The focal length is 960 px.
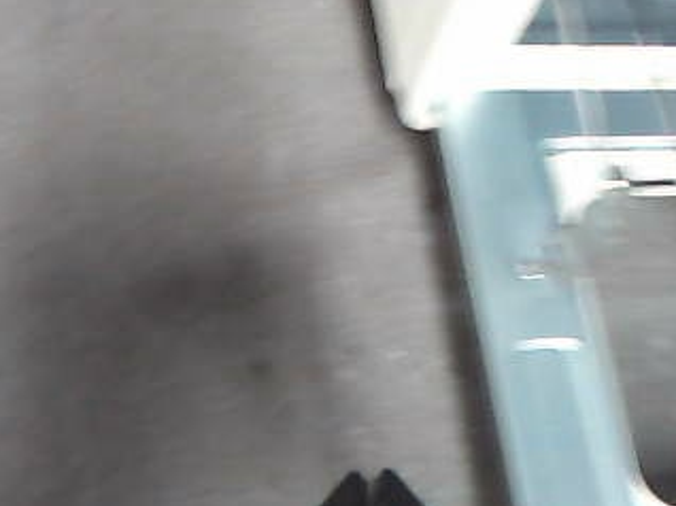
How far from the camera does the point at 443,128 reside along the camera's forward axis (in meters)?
0.290

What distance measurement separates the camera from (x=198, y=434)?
27.3 centimetres

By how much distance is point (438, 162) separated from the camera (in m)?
0.326

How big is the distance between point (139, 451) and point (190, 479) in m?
0.016

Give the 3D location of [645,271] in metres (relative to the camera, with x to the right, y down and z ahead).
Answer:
(0.104, 0.006, 0.324)

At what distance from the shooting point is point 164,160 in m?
0.307

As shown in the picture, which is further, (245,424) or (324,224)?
(324,224)

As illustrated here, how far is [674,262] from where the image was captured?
1.073ft

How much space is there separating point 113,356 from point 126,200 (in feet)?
0.164

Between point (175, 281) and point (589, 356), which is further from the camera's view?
point (175, 281)

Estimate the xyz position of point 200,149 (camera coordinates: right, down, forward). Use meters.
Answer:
(-0.044, -0.033, 0.311)

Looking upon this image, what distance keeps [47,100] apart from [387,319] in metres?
0.127

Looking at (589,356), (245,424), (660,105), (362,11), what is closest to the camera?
(589,356)

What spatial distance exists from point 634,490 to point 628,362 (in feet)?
0.241

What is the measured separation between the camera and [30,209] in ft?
0.957

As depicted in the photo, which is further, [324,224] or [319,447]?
[324,224]

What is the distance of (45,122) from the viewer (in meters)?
0.304

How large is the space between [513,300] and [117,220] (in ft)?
0.400

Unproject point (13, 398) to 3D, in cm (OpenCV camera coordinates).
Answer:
(-8.9, 4.0, 26.8)

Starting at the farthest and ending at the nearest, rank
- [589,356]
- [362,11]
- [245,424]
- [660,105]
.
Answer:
[362,11]
[660,105]
[245,424]
[589,356]

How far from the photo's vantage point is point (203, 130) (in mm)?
314

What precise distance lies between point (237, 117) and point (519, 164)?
0.096 meters

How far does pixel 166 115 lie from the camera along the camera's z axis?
0.314m
